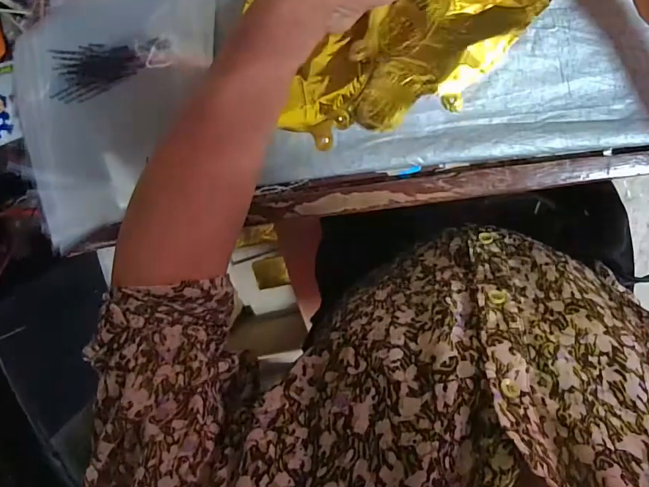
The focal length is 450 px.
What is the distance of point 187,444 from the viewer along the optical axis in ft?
0.667

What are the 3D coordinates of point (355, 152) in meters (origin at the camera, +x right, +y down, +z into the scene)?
(0.023, -0.069, 0.343)

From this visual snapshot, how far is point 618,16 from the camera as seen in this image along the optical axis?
266mm

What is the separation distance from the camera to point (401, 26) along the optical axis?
267 millimetres

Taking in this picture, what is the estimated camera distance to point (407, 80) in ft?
1.018

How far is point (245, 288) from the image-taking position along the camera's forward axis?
3.693 feet

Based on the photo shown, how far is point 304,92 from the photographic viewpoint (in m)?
0.344

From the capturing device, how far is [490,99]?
1.025 ft

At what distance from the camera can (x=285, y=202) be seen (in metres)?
0.360

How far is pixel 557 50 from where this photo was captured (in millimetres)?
290

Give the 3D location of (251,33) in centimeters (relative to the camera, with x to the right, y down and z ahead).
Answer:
(-4.5, -11.0, 22.4)
